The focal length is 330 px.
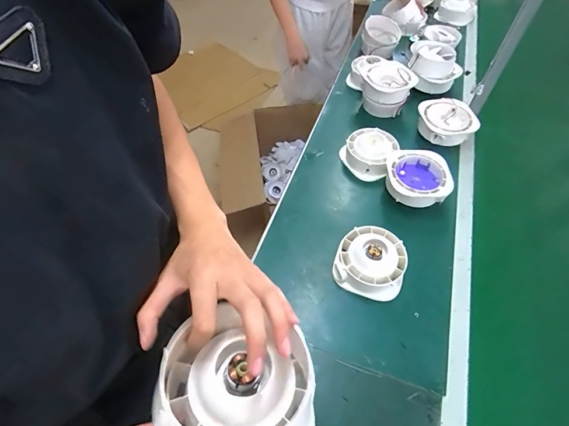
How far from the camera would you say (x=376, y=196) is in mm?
804

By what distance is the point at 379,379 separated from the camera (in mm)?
563

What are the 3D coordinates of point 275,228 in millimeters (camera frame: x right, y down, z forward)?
(-21, 34, 753)

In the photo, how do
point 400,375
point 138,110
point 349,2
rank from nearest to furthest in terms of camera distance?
point 138,110
point 400,375
point 349,2

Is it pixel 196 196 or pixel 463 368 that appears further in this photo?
pixel 463 368

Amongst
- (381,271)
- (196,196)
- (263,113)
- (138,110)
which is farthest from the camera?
(263,113)

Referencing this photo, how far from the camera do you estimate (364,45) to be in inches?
44.24

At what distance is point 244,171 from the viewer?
178.5cm

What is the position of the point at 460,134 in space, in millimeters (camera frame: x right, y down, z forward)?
(457, -203, 830)

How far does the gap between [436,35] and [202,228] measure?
117.8cm

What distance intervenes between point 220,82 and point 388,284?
2336mm

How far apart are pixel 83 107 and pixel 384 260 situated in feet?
1.83

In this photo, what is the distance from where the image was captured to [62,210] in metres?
0.22

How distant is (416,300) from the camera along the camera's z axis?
647 mm

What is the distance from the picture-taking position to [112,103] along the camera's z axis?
235mm

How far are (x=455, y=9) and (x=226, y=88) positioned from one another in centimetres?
171.1

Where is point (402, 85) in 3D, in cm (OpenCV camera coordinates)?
(33.1, -35.7, 89.3)

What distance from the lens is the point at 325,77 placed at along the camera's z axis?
5.007 feet

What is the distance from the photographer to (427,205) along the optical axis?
739 mm

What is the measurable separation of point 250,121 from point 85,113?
1526 mm

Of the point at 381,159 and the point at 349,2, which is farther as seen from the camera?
the point at 349,2

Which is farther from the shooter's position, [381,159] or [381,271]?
[381,159]

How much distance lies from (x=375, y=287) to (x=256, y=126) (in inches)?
49.20
